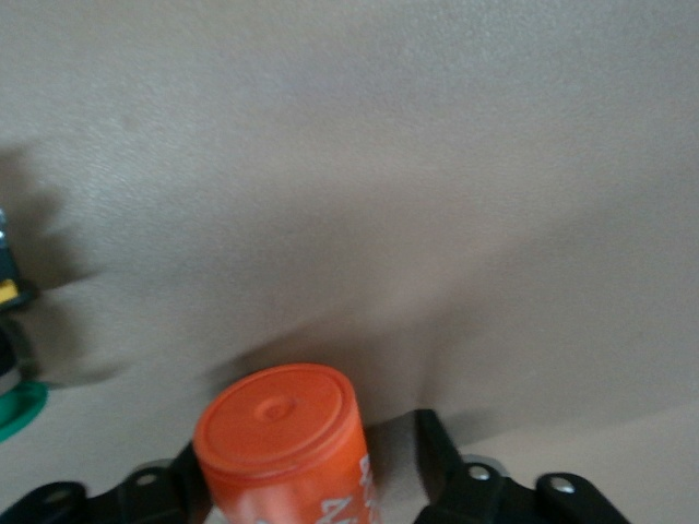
Q: I'd like the distance from the camera to the spot at column 152, row 388. Measure in millimeters. Say it as you would aloud.
A: One hundred forty-three millimetres
Q: Quick one: depth of the spot at column 358, row 139 in millimeters? Say it as you would aloud.
A: One hundred fifteen millimetres
Q: Is the spot at column 612, row 118 set back farther from the camera than the spot at column 377, row 478?
A: No
Q: Does the spot at column 285, row 447 sit beyond the 150 millimetres mark from the camera?
A: No
Q: Find the distance between the spot at column 322, row 43 and the camera. Measure in millimeters. Say it as you would aloud.
A: One hundred seven millimetres
Q: Report the point-to-point distance between the spot at column 322, row 43 and the spot at column 187, row 457. Measure in millimeters. Say it as you would aloud.
A: One hundred twenty millimetres
